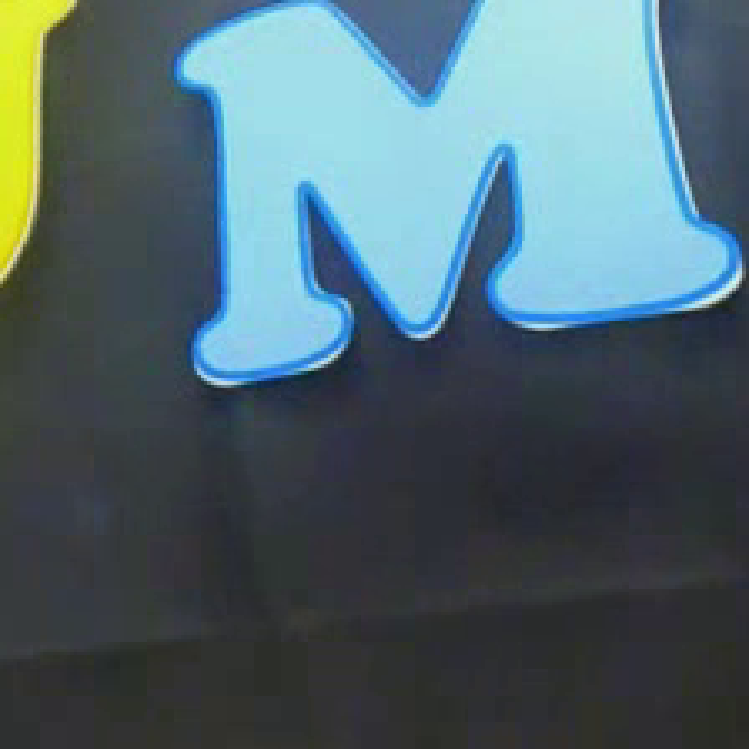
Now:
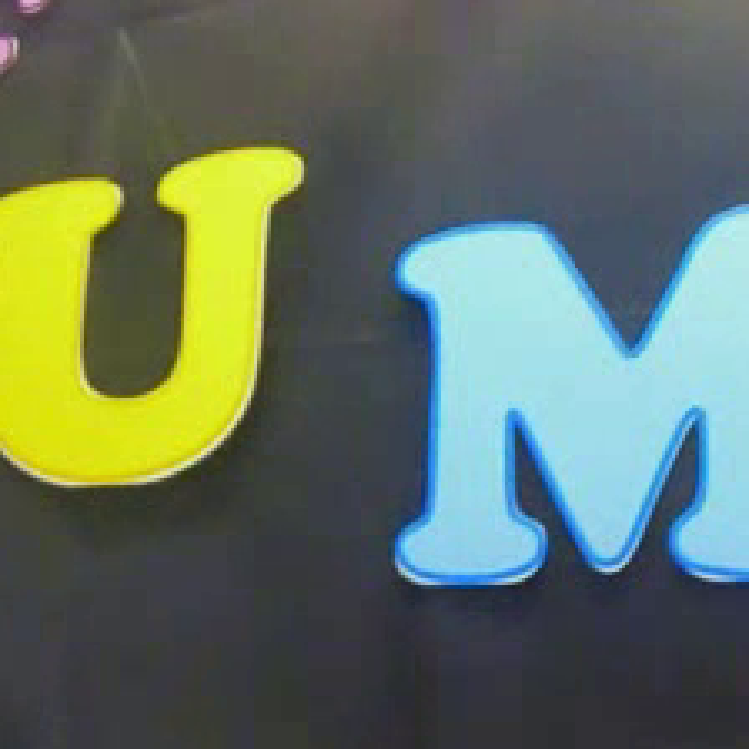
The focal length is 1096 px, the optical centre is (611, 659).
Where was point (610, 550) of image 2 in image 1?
[422, 311]
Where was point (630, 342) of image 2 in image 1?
[425, 91]
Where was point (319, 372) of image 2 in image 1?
[104, 185]
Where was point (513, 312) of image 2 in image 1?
[297, 85]
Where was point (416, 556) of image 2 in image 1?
[215, 356]
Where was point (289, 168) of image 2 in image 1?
out of view
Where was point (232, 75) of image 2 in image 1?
out of view
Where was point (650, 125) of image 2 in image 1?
out of view
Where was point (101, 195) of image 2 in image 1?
out of view
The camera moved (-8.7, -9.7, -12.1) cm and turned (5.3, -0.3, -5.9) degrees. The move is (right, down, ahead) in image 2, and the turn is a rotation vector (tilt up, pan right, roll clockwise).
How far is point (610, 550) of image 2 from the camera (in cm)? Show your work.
Same point in image 1: (422, 311)
Lens distortion: too large to triangulate
Depth ≈ 76.4 cm
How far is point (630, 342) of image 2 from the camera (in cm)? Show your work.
Same point in image 1: (425, 91)
Lens distortion: too large to triangulate
Depth ≈ 75.2 cm
